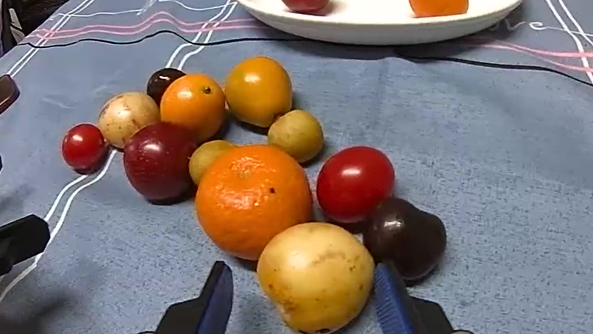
Question: Pushing it toward the image centre, which direction does the phone go: left or right?
(1) left (2) right
Answer: 2

Question: Rotate this picture by 180°. Which side is the phone on relative to the pale yellow fruit at [316, 271], right or left?
(1) right (2) left
Answer: 1

Question: If the camera were focused on the pale yellow fruit at [316, 271], would switching to the phone mean focusing farther away?
(1) yes (2) no
Answer: 1

